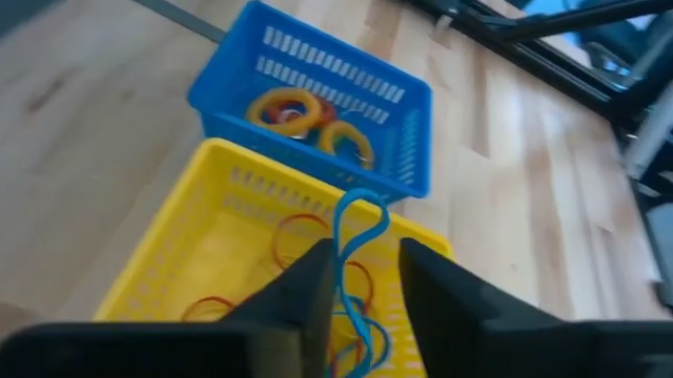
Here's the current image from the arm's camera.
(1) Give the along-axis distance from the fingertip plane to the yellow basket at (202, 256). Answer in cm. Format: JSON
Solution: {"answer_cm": 8}
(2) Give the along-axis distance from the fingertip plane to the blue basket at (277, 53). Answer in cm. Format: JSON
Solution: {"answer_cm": 19}
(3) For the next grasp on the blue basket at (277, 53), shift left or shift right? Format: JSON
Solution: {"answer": "left"}
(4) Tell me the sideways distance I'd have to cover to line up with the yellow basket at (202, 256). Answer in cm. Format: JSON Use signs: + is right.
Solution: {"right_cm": -9}
